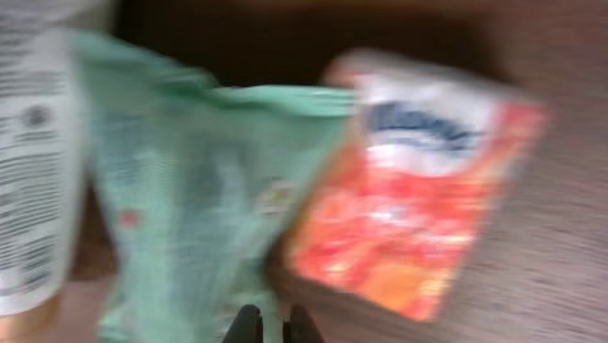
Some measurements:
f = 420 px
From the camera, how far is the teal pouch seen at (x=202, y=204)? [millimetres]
135 mm
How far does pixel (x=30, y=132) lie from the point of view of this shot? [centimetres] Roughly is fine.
12 cm
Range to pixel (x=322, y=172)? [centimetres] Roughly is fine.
12 cm
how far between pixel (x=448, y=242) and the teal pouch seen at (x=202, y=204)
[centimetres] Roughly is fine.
8 cm
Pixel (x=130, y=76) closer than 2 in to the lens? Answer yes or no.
no
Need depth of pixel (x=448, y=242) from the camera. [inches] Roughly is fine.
5 in
